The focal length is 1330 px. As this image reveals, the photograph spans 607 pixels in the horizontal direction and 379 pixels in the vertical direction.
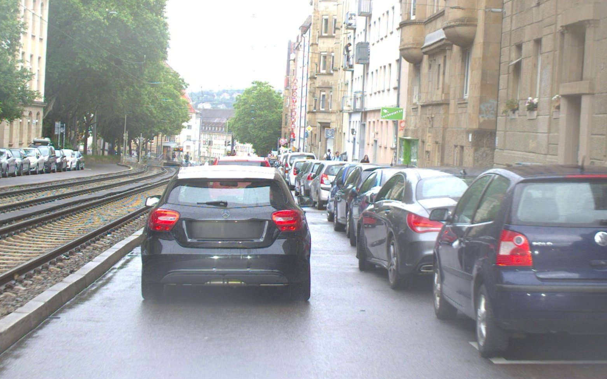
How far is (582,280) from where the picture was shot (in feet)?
31.6

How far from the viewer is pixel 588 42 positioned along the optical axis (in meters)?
27.0

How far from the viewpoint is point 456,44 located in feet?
148

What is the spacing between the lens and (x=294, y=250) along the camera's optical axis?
43.2 ft

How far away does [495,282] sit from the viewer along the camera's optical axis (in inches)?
385

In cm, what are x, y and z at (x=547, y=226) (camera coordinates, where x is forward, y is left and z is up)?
(979, -178, -27)

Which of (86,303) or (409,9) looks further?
(409,9)

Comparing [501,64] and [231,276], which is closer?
[231,276]

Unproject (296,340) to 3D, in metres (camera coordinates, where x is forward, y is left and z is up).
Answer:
(11.30, 0.06, -1.27)

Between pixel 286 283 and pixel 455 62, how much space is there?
3397 cm

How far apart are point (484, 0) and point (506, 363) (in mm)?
30417

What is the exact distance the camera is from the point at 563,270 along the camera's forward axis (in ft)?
31.7

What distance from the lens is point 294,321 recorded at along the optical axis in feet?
42.3

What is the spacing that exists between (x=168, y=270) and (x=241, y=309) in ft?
2.70

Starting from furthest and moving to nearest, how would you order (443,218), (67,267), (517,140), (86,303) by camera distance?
(517,140)
(67,267)
(86,303)
(443,218)

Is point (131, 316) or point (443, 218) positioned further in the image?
point (131, 316)

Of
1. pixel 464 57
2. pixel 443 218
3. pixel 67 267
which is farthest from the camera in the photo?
pixel 464 57

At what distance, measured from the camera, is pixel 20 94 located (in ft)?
255

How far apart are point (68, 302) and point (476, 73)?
3039 centimetres

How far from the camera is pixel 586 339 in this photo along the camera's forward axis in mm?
9672

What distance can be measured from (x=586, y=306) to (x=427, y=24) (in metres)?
42.6

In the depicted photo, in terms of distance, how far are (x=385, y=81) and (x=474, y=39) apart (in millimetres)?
31454

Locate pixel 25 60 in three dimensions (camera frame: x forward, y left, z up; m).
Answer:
(78.71, 16.45, 7.59)
